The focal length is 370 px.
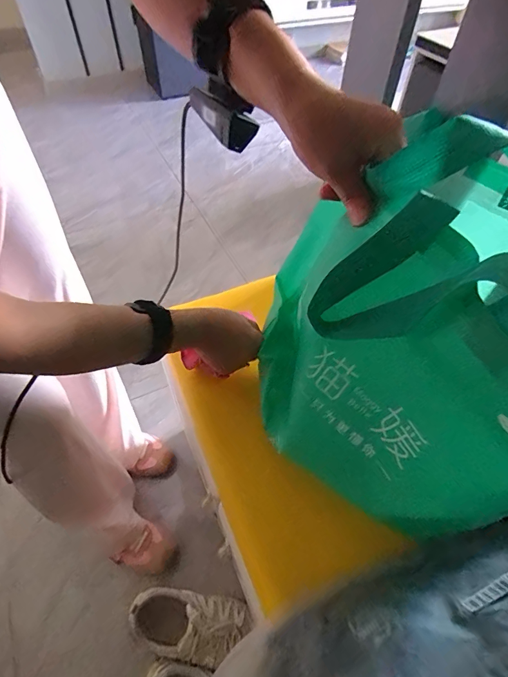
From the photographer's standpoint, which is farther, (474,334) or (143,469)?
(143,469)

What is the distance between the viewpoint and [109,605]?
763mm

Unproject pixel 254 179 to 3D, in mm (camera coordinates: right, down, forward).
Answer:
(2, -755, 1770)

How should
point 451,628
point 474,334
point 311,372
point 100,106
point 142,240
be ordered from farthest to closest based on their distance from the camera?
1. point 100,106
2. point 142,240
3. point 311,372
4. point 451,628
5. point 474,334

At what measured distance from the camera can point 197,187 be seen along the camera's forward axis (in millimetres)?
1735

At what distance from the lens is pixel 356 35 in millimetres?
397

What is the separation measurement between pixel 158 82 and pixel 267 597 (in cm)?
241.0

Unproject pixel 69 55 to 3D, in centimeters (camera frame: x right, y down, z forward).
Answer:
(-95.9, -147.3, 194.4)

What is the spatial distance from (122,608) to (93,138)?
6.660ft

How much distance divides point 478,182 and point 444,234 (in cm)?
10.8

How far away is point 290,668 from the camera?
264mm

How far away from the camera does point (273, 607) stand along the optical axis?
0.368m

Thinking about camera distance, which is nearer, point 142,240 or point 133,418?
point 133,418

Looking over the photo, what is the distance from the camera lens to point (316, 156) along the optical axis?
26.8cm

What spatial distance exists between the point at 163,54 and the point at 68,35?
48.7cm

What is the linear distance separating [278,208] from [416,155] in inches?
61.83

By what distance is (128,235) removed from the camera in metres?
1.808

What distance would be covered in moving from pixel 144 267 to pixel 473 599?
178.1 cm

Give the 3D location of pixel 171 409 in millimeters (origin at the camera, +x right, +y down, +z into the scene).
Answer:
(-225, 193, 1021)

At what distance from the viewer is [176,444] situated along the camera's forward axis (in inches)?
38.83

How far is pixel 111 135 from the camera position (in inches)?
76.58

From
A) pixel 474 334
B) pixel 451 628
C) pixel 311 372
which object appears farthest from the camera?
pixel 311 372
